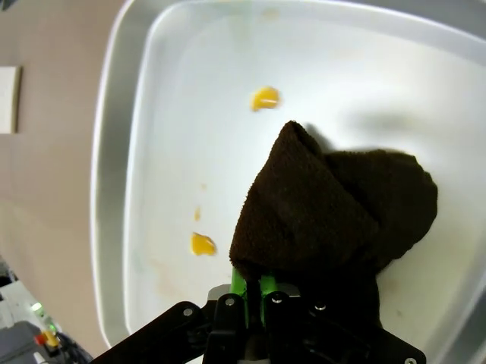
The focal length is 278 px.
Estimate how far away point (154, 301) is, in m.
0.220
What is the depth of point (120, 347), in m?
0.074
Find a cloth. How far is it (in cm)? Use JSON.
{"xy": [334, 205], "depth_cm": 12.0}
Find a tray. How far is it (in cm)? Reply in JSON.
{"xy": [122, 152], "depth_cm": 20.1}
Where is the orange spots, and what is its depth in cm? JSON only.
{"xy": [265, 98], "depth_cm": 15.5}
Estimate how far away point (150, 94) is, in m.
0.190
